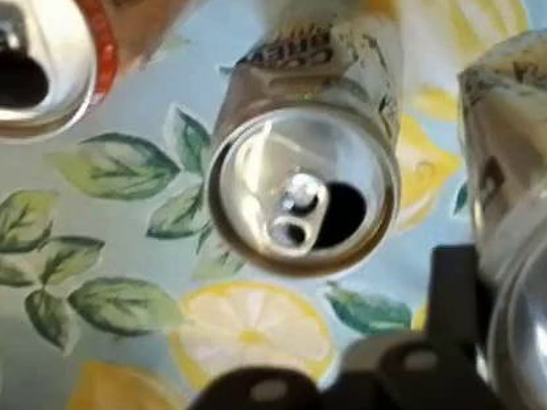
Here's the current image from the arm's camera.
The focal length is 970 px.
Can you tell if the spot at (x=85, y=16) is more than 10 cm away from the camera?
yes

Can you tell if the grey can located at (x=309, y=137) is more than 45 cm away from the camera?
no

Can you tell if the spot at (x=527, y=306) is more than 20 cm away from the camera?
no

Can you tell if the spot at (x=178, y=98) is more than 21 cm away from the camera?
yes

